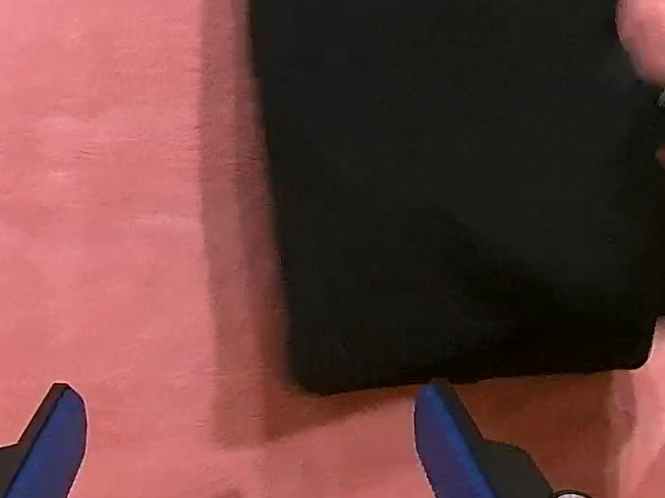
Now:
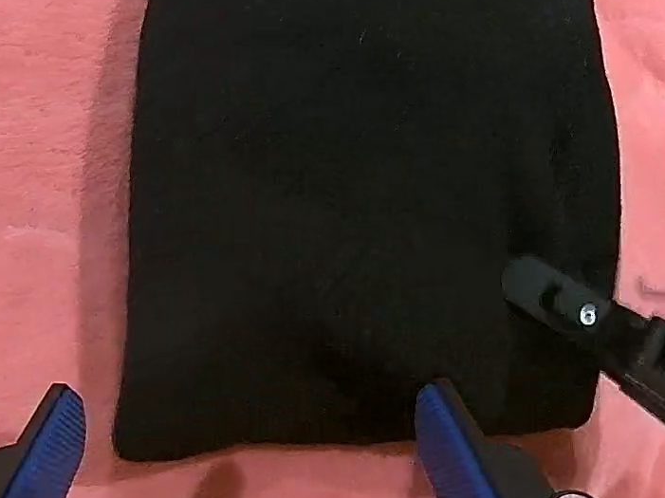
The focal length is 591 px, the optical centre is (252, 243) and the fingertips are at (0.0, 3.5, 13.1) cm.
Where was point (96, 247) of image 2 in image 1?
[220, 228]
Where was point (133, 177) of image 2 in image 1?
[271, 162]
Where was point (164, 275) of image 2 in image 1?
[308, 243]
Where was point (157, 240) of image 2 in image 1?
[296, 215]
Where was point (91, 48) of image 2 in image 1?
[195, 57]
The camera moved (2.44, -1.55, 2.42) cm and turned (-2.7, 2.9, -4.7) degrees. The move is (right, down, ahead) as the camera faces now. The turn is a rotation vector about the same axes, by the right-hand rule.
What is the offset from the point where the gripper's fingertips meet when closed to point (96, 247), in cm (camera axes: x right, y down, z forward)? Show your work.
In image 1: (220, 228)
Lens distortion: small
Without the rotation = (220, 228) rotated by (2.7, -2.9, 4.7) degrees = (192, 196)
Disparity in x = 192 - 96 = 96 px
Pixels from centre = 192 - 252 = -60 px
Depth = (focal length * move right - pixels from centre * move ahead) / disparity = (591 * 2.44 - (-60) * 2.42) / 96 = (1442.04 - (-145.2)) / 96 = 1587.24 / 96 = 16.5 cm
Right of the camera = (x - centre x) * depth / focal length = (96 - 252) * 16.5 / 591 = -4.4 cm
Down from the camera = (y - centre y) * depth / focal length = (247 - 243) * 16.5 / 591 = 0.1 cm
From the fingertips = (right, down, depth) - fingertips = (-4.4, 0.1, 16.5) - (0.0, 3.5, 13.1) = (-4.4, -3.4, 3.4) cm
Would closing now pinch that exact spot? no
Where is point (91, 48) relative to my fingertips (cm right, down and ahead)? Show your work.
In image 1: (195, 57)
Lens distortion: too large to triangulate
Depth by eye ~ 17.0 cm
Right of the camera ~ -4.9 cm
Down from the camera ~ -6.0 cm
From the fingertips = (right, down, depth) - fingertips = (-4.9, -6.0, 17.0) - (0.0, 3.5, 13.1) = (-4.9, -9.5, 3.9) cm
Would closing now pinch that exact spot? no
